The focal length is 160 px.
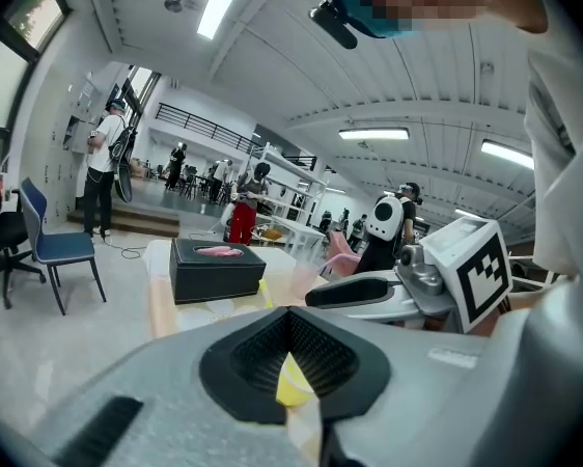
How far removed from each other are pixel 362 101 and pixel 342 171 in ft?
8.802

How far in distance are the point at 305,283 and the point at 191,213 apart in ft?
9.685

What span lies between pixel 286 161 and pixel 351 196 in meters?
2.480

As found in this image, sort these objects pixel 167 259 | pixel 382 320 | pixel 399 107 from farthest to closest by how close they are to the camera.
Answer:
pixel 399 107 → pixel 167 259 → pixel 382 320

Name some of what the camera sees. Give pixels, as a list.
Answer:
- yellow cup (294, 383)

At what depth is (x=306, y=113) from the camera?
2600 millimetres

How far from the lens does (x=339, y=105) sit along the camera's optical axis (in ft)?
6.755

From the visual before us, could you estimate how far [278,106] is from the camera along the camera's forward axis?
2.582 metres

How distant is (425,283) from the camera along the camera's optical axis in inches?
4.23

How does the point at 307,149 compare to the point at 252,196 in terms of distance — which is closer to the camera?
the point at 252,196

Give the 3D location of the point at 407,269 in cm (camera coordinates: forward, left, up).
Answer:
(14.0, -11.9, -3.7)

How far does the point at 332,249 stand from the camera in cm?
256.6

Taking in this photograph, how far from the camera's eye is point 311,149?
148.89 inches

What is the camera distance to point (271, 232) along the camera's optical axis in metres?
2.177

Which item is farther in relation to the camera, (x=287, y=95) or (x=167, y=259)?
(x=287, y=95)

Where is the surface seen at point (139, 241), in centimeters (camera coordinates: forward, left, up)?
(152.9, 195.6, -10.3)

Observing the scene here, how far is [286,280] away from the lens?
1.801ft

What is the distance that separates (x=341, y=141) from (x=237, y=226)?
3024 mm
